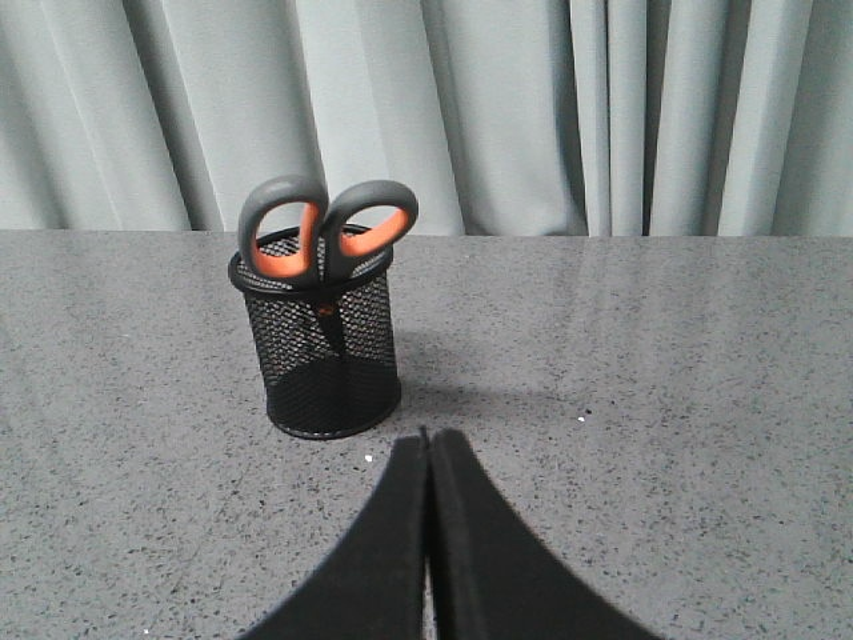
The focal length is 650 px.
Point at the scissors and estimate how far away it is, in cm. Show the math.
Position in the image: (348, 247)
Edge pixels: (237, 229), (400, 238)
Size in the image = √((400 - 237)² + (238 - 229)²) = 163 px
Actual size ≈ 7.3 cm
Distance = focal length × actual size / size in the image = 650 × 7.3 / 163 = 29.1 cm
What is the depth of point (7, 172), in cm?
71.9
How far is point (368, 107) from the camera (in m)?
0.586
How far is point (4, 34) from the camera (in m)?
0.652
